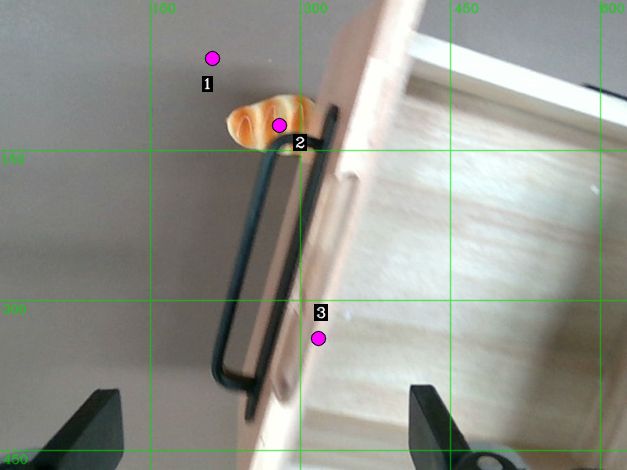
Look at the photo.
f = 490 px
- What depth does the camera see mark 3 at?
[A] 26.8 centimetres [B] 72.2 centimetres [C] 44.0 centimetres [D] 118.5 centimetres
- A
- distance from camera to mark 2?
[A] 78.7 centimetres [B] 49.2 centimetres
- B
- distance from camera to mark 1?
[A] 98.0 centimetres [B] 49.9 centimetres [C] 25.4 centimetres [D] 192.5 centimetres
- B
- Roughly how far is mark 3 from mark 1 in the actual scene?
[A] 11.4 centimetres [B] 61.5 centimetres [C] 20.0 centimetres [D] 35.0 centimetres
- D
